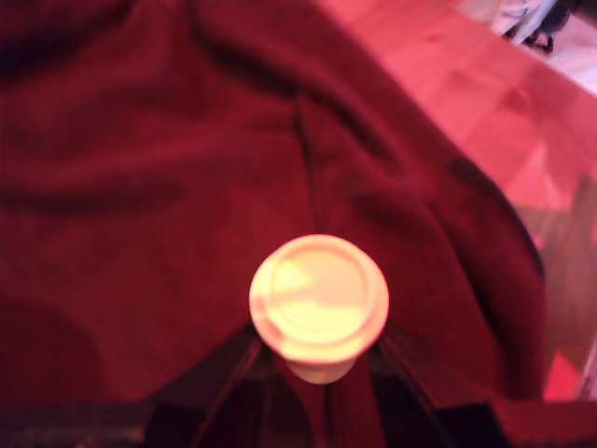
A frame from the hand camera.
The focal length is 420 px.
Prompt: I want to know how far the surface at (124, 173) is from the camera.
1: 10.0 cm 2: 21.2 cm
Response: 2: 21.2 cm

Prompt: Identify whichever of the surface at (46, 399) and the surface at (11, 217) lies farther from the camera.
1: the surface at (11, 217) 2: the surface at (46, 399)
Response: 1: the surface at (11, 217)

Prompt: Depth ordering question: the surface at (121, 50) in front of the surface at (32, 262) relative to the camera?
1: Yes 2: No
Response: 2: No

